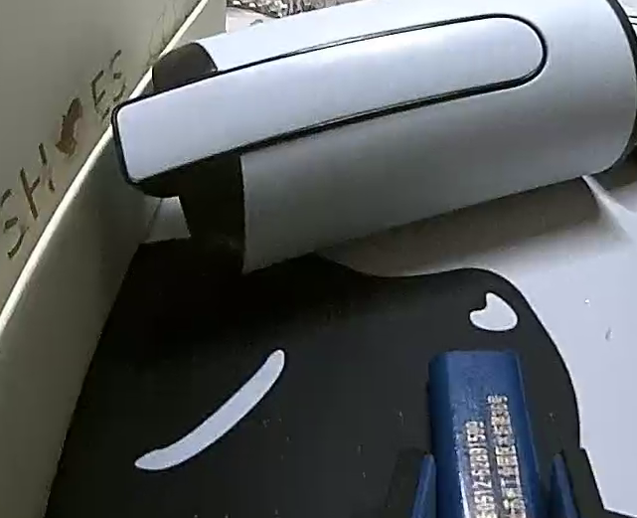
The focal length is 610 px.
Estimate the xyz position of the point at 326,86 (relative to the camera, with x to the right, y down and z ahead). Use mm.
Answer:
(0, -39, 136)

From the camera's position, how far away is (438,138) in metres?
0.14

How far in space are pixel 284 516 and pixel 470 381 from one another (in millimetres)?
50

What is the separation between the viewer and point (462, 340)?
150 mm

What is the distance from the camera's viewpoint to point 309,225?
14.9cm

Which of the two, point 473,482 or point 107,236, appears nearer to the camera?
point 473,482

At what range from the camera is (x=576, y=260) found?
0.544 feet

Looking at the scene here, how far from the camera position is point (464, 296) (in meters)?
0.16

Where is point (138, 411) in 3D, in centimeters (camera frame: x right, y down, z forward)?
(-4.6, 3.6, 14.5)

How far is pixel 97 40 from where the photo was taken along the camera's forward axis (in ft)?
0.44

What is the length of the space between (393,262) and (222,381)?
0.189ft

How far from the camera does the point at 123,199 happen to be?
0.532ft

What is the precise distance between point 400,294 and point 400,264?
1.1 centimetres

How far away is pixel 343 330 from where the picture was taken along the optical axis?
156 mm

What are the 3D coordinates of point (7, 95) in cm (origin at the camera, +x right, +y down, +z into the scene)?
(-6.1, -3.1, 10.3)

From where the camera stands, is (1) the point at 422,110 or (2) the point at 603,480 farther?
(1) the point at 422,110

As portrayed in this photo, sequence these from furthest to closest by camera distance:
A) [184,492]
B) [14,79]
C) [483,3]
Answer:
[483,3]
[184,492]
[14,79]

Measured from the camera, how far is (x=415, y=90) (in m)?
0.14

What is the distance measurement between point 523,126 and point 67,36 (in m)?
0.11

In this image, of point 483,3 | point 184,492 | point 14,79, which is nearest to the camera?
point 14,79

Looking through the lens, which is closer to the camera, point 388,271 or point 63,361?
point 63,361

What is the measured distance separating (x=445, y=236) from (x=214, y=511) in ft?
0.33
